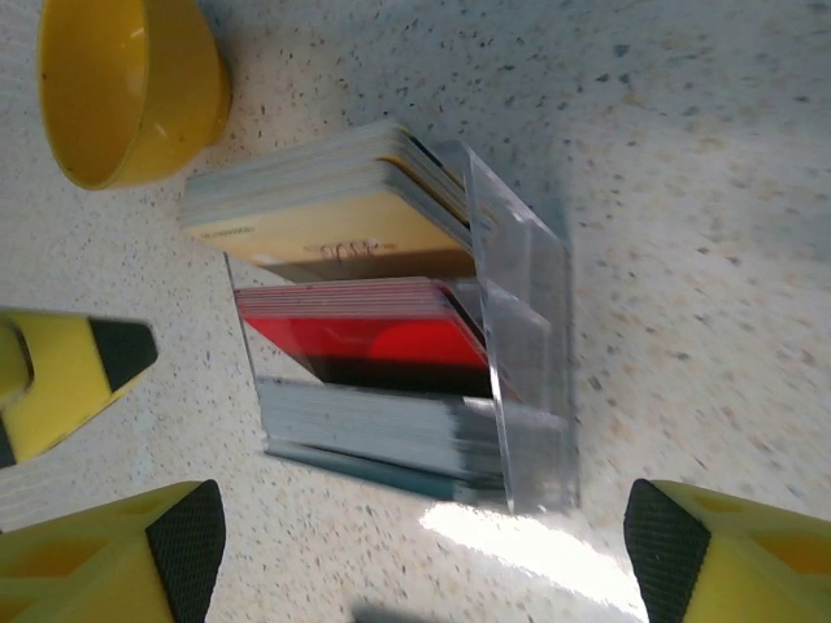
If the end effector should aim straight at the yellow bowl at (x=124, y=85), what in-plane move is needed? left by 16.1 cm and up by 6.4 cm
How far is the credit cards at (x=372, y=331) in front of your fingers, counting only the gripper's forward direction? approximately 6.4 cm
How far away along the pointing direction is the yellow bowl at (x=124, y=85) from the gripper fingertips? approximately 23.0 cm
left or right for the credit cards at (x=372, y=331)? left
